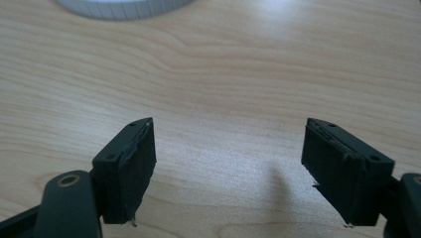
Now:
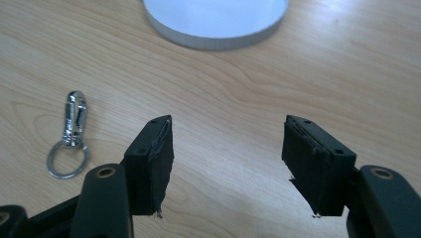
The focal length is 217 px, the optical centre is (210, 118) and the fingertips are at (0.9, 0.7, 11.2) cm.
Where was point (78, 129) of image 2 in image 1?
out of view
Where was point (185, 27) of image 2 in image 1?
out of view
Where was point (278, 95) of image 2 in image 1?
[219, 55]
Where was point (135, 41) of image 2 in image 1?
[36, 22]
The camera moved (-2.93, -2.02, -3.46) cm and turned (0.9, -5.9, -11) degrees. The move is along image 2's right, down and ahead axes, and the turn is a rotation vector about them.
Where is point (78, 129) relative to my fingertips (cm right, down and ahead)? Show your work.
Same point in image 1: out of view, so can't triangulate
Depth ≈ 16.5 cm
Right of the camera = (x - centre x) * depth / focal length = (78 - 210) * 16.5 / 217 = -10.0 cm
Down from the camera = (y - centre y) * depth / focal length = (129 - 118) * 16.5 / 217 = 0.8 cm
From the fingertips = (right, down, depth) - fingertips = (-10.0, 0.8, 16.5) - (0.9, 0.7, 11.2) = (-10.9, 0.1, 5.3) cm
Between the fingers? no
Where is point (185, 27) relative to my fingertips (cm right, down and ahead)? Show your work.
Same point in image 1: out of view, so can't triangulate
Depth ≈ 21.9 cm
Right of the camera = (x - centre x) * depth / focal length = (185 - 210) * 21.9 / 217 = -2.5 cm
Down from the camera = (y - centre y) * depth / focal length = (27 - 118) * 21.9 / 217 = -9.2 cm
From the fingertips = (right, down, depth) - fingertips = (-2.5, -9.2, 21.9) - (0.9, 0.7, 11.2) = (-3.4, -9.9, 10.7) cm
Between the fingers? no
